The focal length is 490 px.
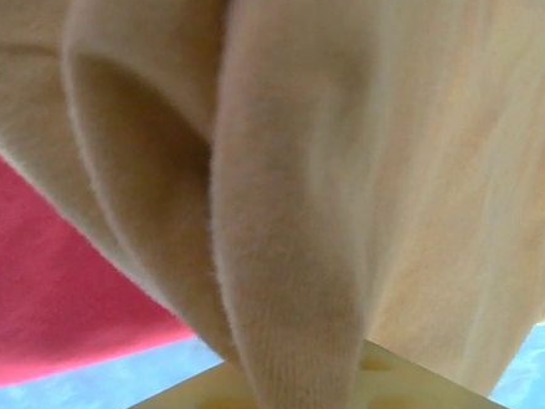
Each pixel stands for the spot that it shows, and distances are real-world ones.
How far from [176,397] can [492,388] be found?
0.265 meters

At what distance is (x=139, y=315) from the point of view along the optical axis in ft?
0.861

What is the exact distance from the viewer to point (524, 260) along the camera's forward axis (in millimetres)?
242

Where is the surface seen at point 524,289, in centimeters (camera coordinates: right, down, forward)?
(13.3, 4.5, 24.9)

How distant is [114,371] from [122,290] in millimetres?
109

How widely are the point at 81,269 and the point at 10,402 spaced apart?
0.176 meters

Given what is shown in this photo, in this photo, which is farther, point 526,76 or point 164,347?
point 164,347

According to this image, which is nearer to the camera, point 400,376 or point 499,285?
point 400,376

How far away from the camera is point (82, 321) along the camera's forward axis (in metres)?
0.265

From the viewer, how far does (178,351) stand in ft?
1.064

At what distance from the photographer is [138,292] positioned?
25.9 centimetres

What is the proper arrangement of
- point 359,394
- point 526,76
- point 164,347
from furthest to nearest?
point 164,347 > point 526,76 > point 359,394

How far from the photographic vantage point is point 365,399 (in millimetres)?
69

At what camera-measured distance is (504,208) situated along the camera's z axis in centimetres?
21.7

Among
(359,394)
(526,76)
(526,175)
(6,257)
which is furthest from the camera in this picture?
(6,257)

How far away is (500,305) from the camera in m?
0.243

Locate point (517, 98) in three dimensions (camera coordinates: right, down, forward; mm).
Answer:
(102, -44, 194)

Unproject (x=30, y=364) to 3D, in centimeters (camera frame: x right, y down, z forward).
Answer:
(-12.9, 8.5, 27.4)

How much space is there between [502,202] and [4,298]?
250mm

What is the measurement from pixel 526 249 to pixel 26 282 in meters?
0.256

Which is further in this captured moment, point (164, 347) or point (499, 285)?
point (164, 347)

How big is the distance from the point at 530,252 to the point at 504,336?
0.050 metres

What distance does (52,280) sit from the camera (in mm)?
258
